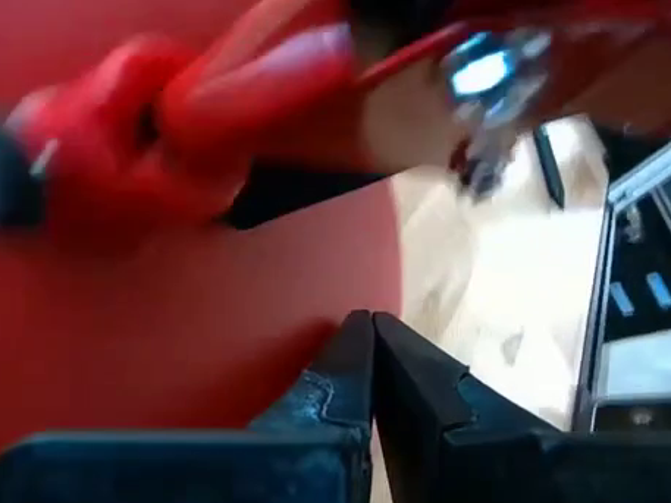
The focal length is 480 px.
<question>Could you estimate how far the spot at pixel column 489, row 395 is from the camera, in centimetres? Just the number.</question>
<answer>6.7</answer>
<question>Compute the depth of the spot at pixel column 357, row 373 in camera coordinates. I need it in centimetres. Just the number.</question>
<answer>7.4</answer>
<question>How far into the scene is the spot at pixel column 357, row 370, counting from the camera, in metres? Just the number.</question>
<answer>0.075</answer>
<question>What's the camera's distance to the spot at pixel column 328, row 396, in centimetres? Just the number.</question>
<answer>6.6</answer>
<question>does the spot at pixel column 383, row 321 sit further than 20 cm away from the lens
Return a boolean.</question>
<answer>False</answer>
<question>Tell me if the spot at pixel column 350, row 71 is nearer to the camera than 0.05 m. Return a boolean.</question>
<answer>False</answer>
